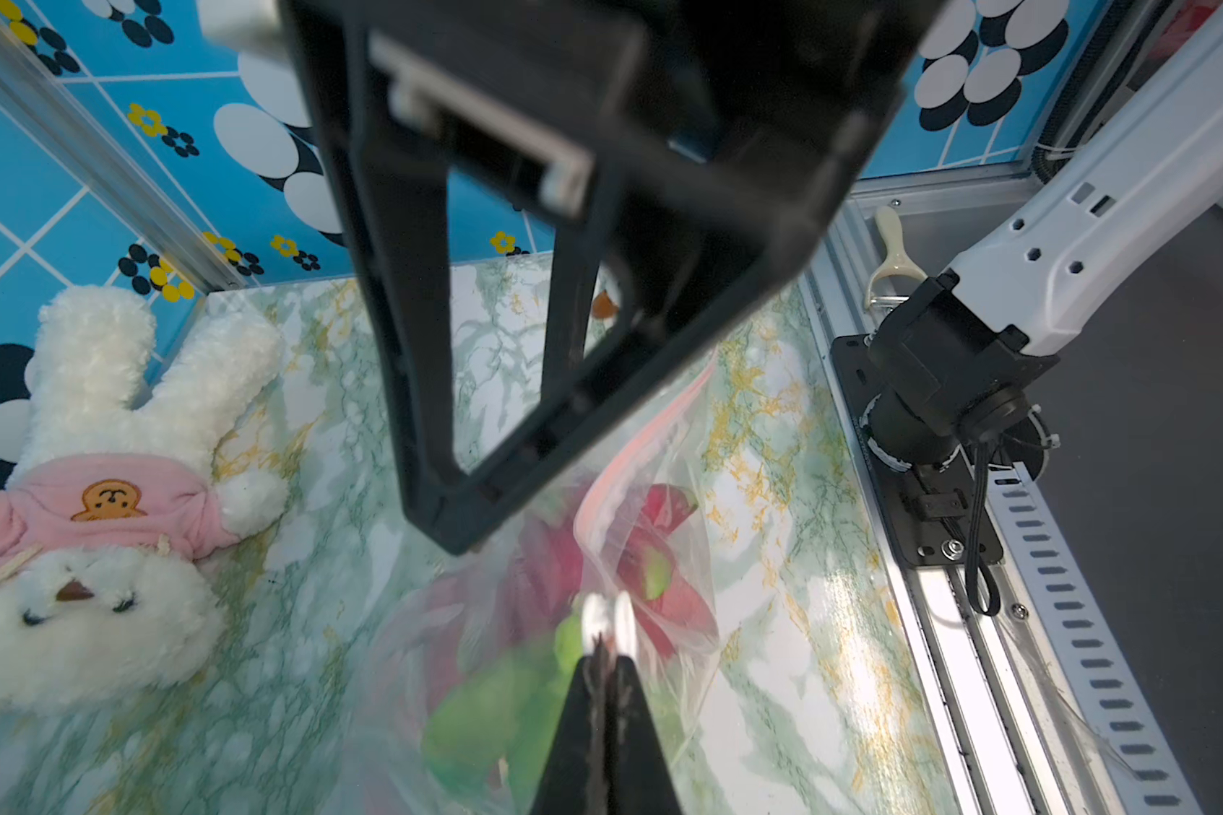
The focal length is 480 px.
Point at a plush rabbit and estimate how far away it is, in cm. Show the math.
Position in the image: (89, 618)
Opposite edges: (74, 287), (90, 702)
Apparent span = √((90 − 74)² + (702 − 287)²) = 415 px
Physical span ≈ 30.1 cm
Distance from the camera = focal length × physical span / apparent span = 480 × 30.1 / 415 = 34.8 cm
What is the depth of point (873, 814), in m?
0.29
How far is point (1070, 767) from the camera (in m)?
0.29
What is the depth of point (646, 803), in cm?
6.2
